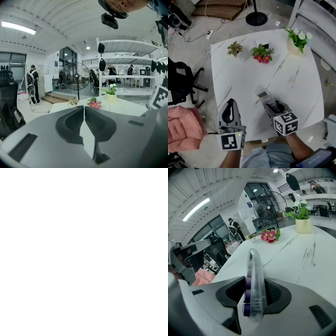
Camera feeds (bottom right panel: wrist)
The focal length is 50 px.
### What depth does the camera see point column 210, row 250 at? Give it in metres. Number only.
0.693

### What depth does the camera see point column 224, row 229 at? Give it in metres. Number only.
2.983

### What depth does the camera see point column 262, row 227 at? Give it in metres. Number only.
3.212

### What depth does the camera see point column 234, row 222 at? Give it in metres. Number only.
2.076

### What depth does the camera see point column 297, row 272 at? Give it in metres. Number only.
0.100

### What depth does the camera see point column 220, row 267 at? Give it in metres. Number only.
0.872

